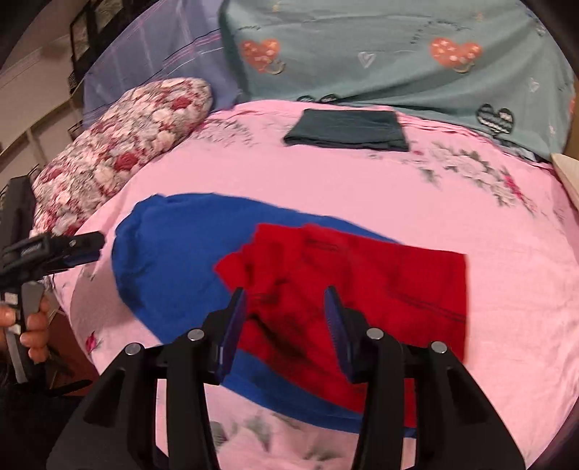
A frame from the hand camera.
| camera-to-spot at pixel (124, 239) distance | 24.5 centimetres |
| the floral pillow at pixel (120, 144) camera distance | 44.0 centimetres |
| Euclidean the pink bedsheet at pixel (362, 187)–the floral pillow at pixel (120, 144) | 60.5 centimetres |
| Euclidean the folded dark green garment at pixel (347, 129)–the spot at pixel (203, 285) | 40.3 centimetres |
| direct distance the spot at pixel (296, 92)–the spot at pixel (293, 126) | 25.4 centimetres |
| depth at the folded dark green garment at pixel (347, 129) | 41.6 centimetres |
